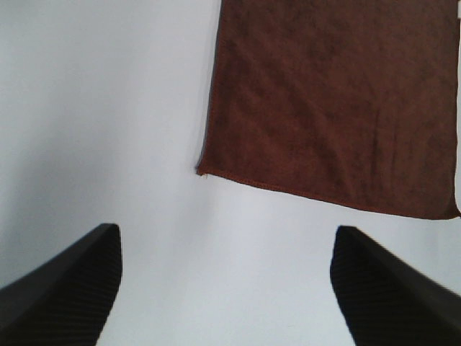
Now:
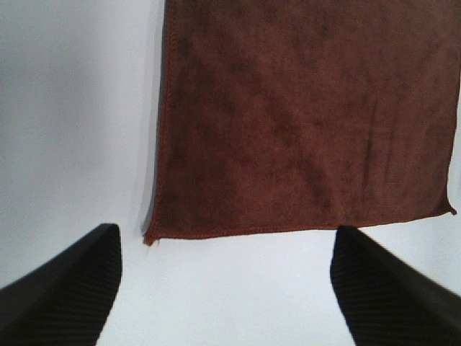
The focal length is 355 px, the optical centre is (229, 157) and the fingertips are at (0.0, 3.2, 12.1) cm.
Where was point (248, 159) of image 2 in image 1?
[273, 132]
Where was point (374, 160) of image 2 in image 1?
[381, 156]
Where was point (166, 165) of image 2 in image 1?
[214, 122]
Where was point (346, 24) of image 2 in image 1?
[349, 47]
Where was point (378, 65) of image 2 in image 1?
[378, 81]
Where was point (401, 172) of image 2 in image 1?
[407, 172]
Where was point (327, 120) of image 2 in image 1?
[337, 114]
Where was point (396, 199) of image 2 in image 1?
[404, 194]
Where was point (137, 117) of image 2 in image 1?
[197, 86]
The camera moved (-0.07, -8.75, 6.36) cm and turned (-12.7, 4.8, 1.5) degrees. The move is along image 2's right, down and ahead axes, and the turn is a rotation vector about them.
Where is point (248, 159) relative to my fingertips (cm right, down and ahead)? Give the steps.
In image 1: (273, 132)
Lens distortion: small
With the camera's turn undone = (273, 132) rotated by (12.7, -4.8, -1.5) degrees = (242, 50)
Disparity in y = 50 − 159 = -109 px
Pixels from centre = 50 − 157 = -107 px
Depth = (focal length × move down − pixels from centre × move ahead) ÷ disparity = (355 × (-8.75) − (-107) × 6.36) ÷ (-109) = (-3106.25 − (-680.52)) ÷ (-109) = -2425.73 ÷ (-109) = 22.3 cm
Right of the camera = (x − centre x) × depth ÷ focal length = (248 − 229) × 22.3 ÷ 355 = 1.2 cm
Down from the camera = (y − centre y) × depth ÷ focal length = (159 − 157) × 22.3 ÷ 355 = 0.1 cm
From the fingertips = (right, down, depth) − fingertips = (1.2, 0.1, 22.3) − (0.0, 3.2, 12.1) = (1.2, -3.1, 10.2) cm
If I closed now, would that point be between the fingertips? no
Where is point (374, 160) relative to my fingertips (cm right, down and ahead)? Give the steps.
In image 1: (381, 156)
Lens distortion: small
With the camera's turn undone = (381, 156) rotated by (12.7, -4.8, -1.5) degrees = (349, 74)
Disparity in y = 74 − 160 = -86 px
Pixels from centre = 74 − 157 = -83 px
Depth = (focal length × move down − pixels from centre × move ahead) ÷ disparity = (355 × (-8.75) − (-83) × 6.36) ÷ (-86) = (-3106.25 − (-527.88)) ÷ (-86) = -2578.37 ÷ (-86) = 30.0 cm
Right of the camera = (x − centre x) × depth ÷ focal length = (374 − 229) × 30.0 ÷ 355 = 12.3 cm
Down from the camera = (y − centre y) × depth ÷ focal length = (160 − 157) × 30.0 ÷ 355 = 0.3 cm
From the fingertips = (right, down, depth) − fingertips = (12.3, 0.3, 30.0) − (0.0, 3.2, 12.1) = (12.3, -2.9, 17.9) cm
If I closed now, would that point be between the fingertips? no
